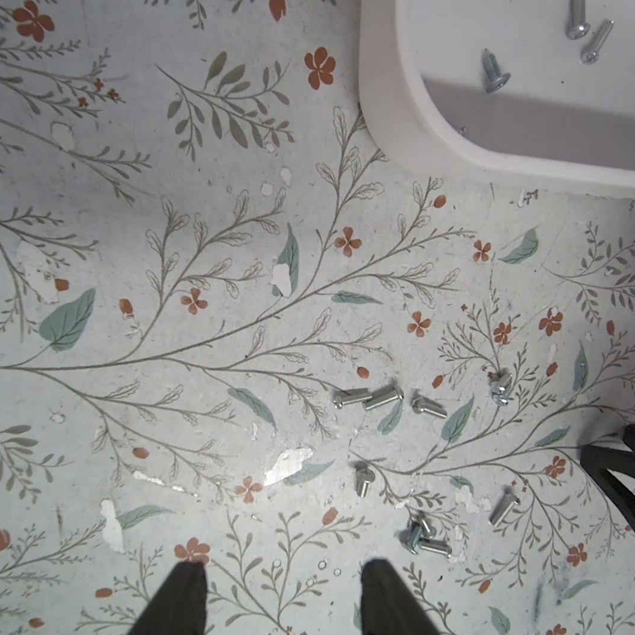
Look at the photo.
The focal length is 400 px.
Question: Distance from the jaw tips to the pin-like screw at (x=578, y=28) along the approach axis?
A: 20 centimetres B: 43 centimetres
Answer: A: 20 centimetres

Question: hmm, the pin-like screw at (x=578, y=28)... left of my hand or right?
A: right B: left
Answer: A: right

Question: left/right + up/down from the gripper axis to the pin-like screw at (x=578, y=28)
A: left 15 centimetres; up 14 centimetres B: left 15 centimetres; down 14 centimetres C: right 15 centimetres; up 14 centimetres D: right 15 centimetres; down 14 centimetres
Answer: C: right 15 centimetres; up 14 centimetres

